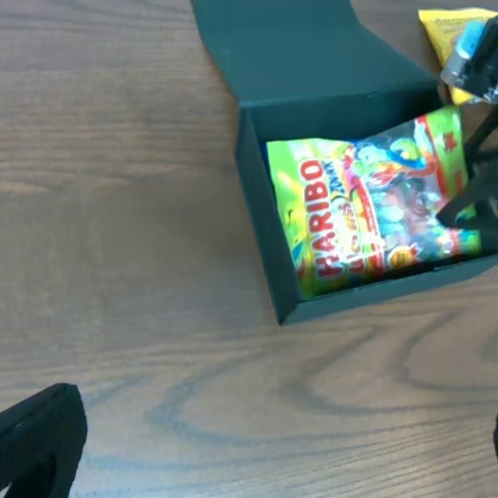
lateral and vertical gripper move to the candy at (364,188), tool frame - right: 6.9 centimeters and down: 5.4 centimeters
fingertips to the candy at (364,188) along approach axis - 31.0 centimeters
